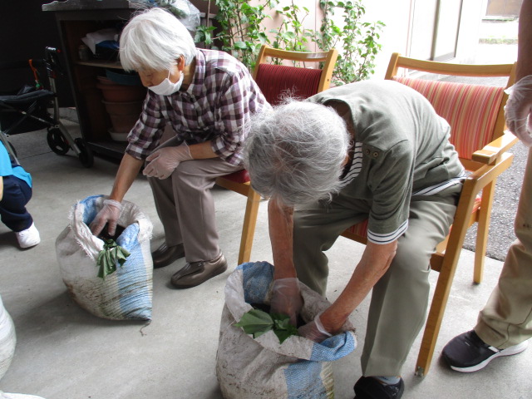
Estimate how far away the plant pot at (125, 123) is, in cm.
318.2
